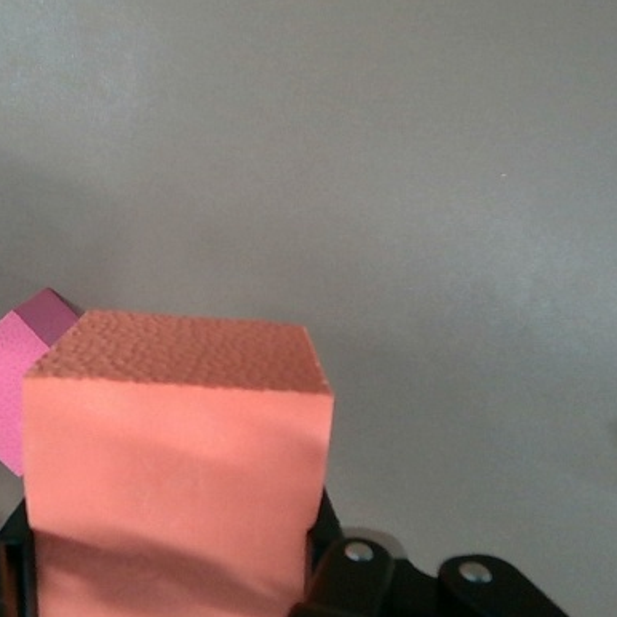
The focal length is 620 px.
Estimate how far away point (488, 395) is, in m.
0.35
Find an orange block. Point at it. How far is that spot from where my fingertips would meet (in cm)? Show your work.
Where the fingertips would meet: at (180, 515), depth ≈ 16.4 cm
Orange block: at (176, 430), depth ≈ 11.4 cm
Forward = object depth − fingertip depth = 11.4 − 16.4 = -5.0 cm
Right of the fingertips ≈ 0.2 cm
Down from the fingertips ≈ -3.5 cm
Total distance = √(forward² + right² + down²) = √((-5.0)² + 0.2² + (-3.5)²) = 6.1 cm
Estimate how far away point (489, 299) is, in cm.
33.9
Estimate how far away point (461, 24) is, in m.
0.31
